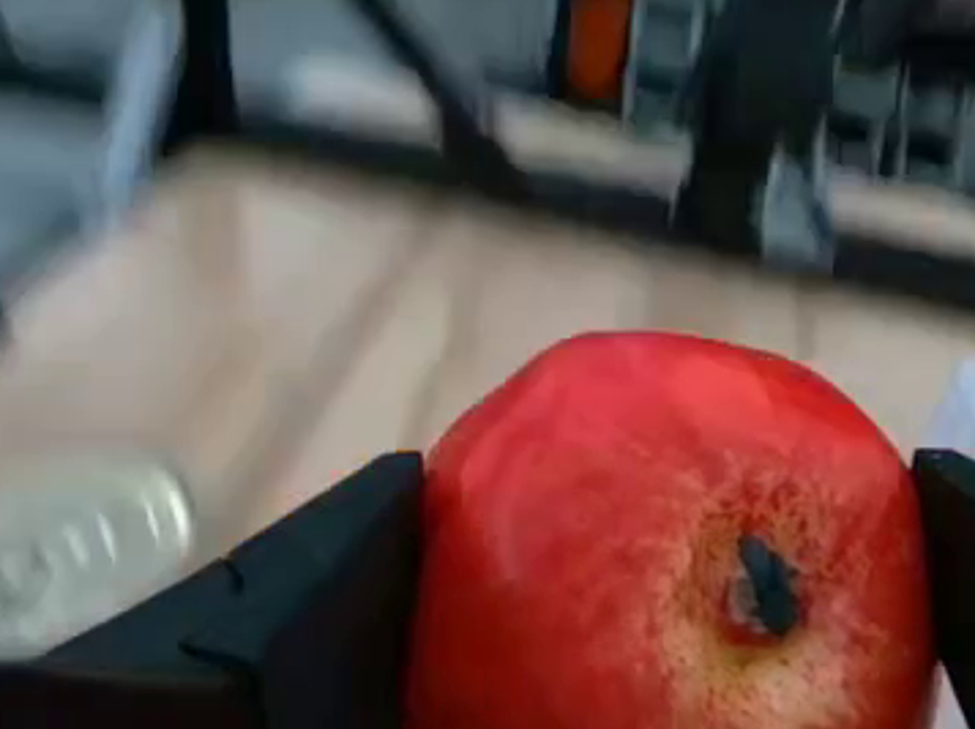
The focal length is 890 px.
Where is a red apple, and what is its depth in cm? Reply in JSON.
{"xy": [675, 651], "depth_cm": 7.9}
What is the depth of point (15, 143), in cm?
60.1
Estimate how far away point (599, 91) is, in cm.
267.6
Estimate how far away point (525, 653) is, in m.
0.08
